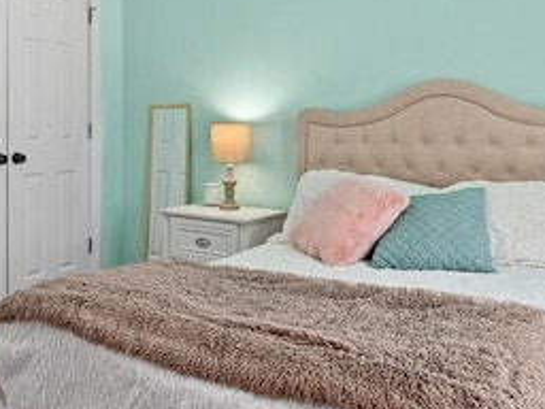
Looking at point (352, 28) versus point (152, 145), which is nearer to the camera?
point (352, 28)

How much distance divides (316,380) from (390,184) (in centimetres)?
188

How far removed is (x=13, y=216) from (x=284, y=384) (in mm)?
2870

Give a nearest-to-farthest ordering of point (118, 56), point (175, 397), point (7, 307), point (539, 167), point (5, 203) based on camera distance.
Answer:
point (175, 397)
point (7, 307)
point (539, 167)
point (5, 203)
point (118, 56)

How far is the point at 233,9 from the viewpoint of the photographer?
3903 mm

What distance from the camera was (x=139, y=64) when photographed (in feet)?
14.3

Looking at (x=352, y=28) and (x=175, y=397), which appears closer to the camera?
(x=175, y=397)

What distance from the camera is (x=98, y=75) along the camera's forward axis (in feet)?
13.9

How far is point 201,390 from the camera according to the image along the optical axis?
1.43 metres

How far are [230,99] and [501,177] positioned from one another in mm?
1655

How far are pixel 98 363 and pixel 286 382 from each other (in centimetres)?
51

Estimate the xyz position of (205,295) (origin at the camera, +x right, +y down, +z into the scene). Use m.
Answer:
(-0.20, 0.26, 1.95)

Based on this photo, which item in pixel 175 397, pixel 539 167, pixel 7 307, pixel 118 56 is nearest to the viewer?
pixel 175 397

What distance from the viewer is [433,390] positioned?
1.26 m

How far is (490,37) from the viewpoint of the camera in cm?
315

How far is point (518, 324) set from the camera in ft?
5.55

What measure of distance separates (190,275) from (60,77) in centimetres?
230

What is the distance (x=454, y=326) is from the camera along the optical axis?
1665mm

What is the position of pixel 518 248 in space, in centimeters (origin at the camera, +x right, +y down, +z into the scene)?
(91, 15, 259)

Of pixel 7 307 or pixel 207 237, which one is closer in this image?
pixel 7 307

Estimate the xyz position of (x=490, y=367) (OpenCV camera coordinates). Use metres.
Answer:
(0.42, 0.31, 1.37)

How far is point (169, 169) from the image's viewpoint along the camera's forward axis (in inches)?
167

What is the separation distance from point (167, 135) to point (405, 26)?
5.59ft
